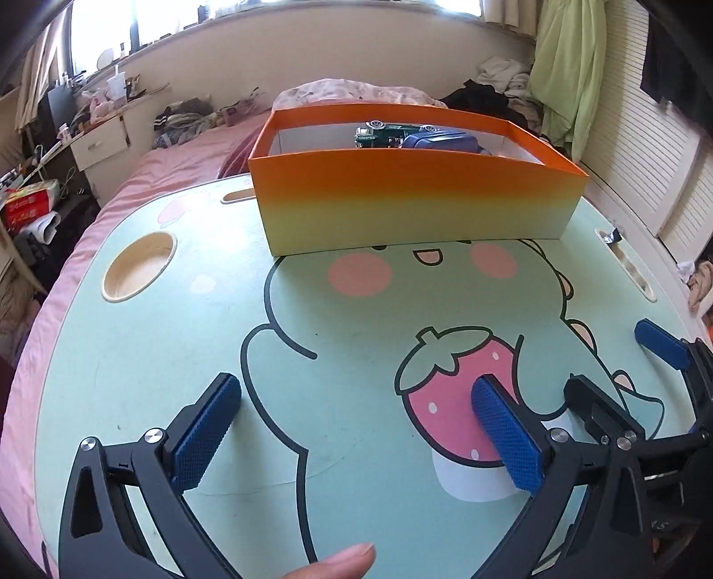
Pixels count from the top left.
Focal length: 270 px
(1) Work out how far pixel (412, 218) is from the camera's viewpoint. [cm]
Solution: 15.8
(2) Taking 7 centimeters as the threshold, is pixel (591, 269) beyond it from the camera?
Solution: yes
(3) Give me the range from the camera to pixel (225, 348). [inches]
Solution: 5.0
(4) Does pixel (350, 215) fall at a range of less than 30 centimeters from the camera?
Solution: yes
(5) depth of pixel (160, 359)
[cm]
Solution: 12.1
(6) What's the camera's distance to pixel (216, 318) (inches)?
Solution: 5.5
